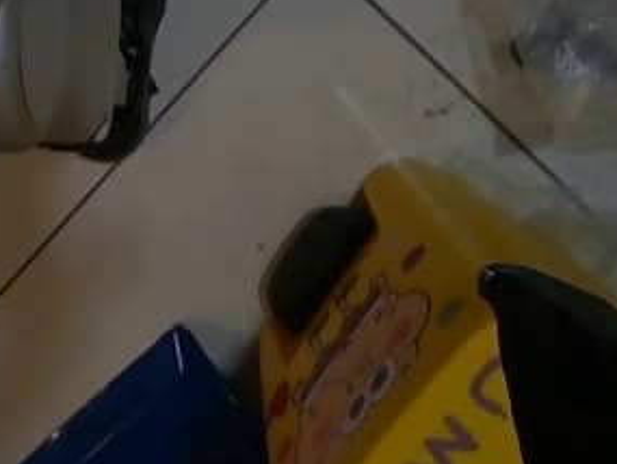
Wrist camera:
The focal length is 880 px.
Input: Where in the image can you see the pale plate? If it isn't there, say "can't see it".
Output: can't see it
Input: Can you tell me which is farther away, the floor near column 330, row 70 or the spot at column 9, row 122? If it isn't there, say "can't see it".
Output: That would be the floor near column 330, row 70.
